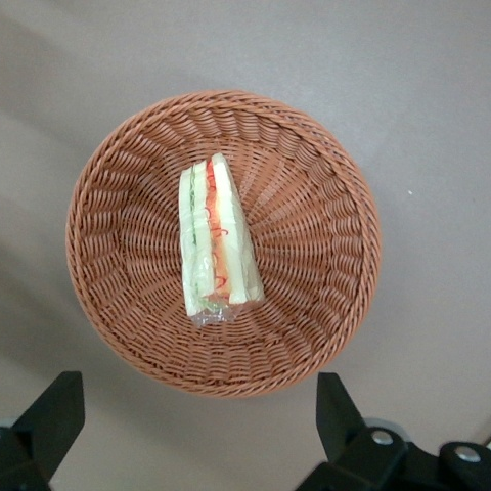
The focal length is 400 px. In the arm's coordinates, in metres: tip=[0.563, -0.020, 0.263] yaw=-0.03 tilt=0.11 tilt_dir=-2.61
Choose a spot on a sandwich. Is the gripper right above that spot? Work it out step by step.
Sandwich: pixel (216, 240)
Spot straight below the gripper: (233, 277)
Offset right in the image ≈ -0.016 m
Offset up in the image ≈ 0.024 m
Image right, in the arm's axes = (cos(yaw), sin(yaw)) = (cos(-0.03), sin(-0.03)) = (1.000, -0.030)
Image up, in the arm's axes = (-sin(yaw), cos(yaw)) = (0.030, 1.000)
Move = offset right × image right + offset up × image up = -0.016 × (1.000, -0.030) + 0.024 × (0.030, 1.000) = (-0.015, 0.024) m
Target = tip + move = (0.563, -0.020) + (-0.015, 0.024) = (0.548, 0.004) m
Length of the move = √((-0.015)² + 0.024²) = 0.028 m
Lined up (within 0.02 m)? 0.028 ≥ 0.02, so no
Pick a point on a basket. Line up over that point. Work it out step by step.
Basket: pixel (312, 307)
Spot straight below the gripper: (233, 277)
Offset right in the image ≈ 0.072 m
Offset up in the image ≈ -0.064 m
Image right, in the arm's axes = (cos(yaw), sin(yaw)) = (cos(-0.03), sin(-0.03)) = (1.000, -0.030)
Image up, in the arm's axes = (-sin(yaw), cos(yaw)) = (0.030, 1.000)
Move = offset right × image right + offset up × image up = 0.072 × (1.000, -0.030) + (-0.064) × (0.030, 1.000) = (0.070, -0.066) m
Target = tip + move = (0.563, -0.020) + (0.070, -0.066) = (0.633, -0.086) m
Length of the move = √(0.070² + (-0.066)²) = 0.096 m
Lined up to begin with (within 0.02 m)? 0.096 ≥ 0.02, so no
